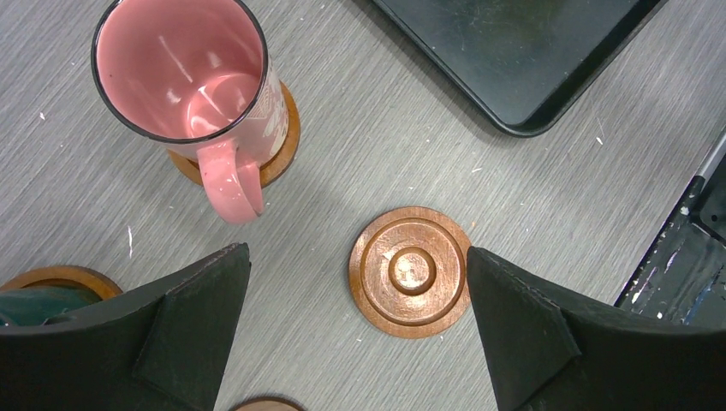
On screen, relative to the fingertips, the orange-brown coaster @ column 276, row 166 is higher.
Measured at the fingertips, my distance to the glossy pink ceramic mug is 21.0 cm.
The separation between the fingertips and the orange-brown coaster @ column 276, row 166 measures 17.5 cm.
